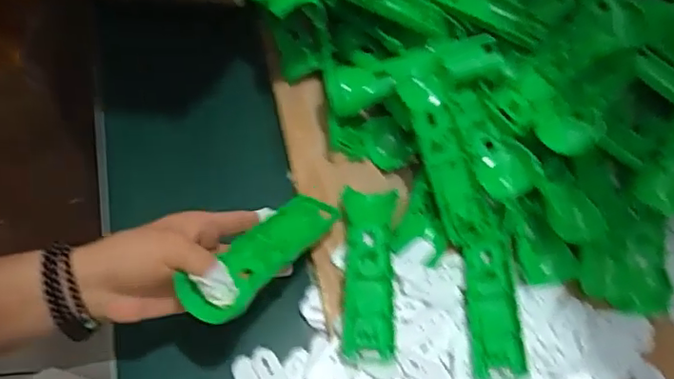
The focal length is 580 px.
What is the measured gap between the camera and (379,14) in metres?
0.54

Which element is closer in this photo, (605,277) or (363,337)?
(363,337)

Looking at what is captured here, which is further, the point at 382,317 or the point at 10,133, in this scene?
the point at 10,133

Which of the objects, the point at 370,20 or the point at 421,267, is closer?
the point at 421,267

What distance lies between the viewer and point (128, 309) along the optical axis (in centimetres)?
39.1

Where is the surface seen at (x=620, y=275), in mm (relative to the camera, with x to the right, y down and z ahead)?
(254, 77, 517)

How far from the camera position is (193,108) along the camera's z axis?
62.3cm

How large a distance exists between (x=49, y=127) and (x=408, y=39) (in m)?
0.39

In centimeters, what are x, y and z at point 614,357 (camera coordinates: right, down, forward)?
(23.0, 13.9, 47.8)

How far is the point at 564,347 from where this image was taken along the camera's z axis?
18.89 inches

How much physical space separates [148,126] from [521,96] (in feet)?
1.26

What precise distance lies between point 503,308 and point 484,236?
6.7cm

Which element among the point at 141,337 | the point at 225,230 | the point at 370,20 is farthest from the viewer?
the point at 370,20

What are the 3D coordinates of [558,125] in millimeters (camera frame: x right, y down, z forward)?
(195, -57, 509)

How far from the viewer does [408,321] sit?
49.1 cm

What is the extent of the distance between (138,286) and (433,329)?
0.24 meters

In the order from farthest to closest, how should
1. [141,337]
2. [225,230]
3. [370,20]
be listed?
[370,20] > [141,337] > [225,230]

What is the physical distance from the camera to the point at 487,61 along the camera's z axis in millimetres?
527

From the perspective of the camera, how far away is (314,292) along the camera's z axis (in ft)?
1.69

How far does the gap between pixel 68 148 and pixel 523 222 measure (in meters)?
0.49

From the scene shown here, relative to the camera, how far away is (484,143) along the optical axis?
531 millimetres

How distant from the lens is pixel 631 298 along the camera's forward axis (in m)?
0.50

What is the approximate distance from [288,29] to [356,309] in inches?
12.24
